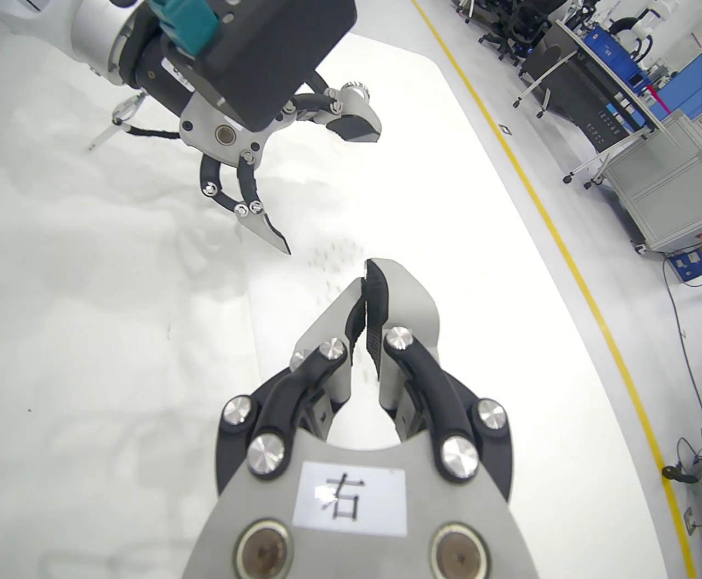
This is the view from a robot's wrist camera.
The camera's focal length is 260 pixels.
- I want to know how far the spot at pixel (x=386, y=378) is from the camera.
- approx. 0.3 ft
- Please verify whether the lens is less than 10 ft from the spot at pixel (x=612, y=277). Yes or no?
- yes
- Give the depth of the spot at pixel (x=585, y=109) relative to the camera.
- approx. 7.0 ft
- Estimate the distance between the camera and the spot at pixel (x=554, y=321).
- approx. 1.0 ft
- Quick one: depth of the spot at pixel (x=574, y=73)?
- approx. 7.2 ft
